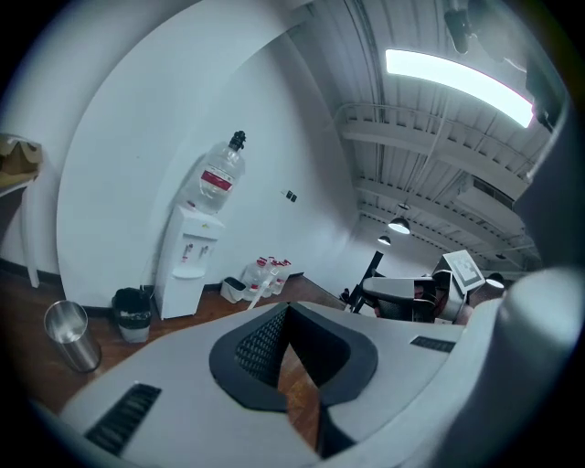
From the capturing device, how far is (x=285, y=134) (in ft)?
4.249

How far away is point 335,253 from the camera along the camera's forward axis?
16.277ft

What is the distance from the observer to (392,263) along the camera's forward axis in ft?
15.407

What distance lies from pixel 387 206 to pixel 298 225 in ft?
13.289

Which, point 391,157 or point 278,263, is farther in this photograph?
point 391,157

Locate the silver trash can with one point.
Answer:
[70, 335]

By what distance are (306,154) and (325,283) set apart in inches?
187.80

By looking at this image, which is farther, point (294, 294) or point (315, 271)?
point (315, 271)

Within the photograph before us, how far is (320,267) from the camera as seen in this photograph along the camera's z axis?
13.430 feet

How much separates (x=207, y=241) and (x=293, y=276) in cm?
238.9

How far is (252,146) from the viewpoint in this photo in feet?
3.612

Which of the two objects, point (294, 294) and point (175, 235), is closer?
point (175, 235)

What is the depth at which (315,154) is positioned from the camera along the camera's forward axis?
181.8 cm

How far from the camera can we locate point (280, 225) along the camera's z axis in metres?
1.860

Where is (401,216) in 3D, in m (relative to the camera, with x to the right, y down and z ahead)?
(4.204, -0.474, 4.258)

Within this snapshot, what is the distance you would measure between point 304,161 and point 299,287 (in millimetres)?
2253

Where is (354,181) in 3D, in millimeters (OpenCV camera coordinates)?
(1799, -1310, 3457)

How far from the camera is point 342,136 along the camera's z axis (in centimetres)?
202.4
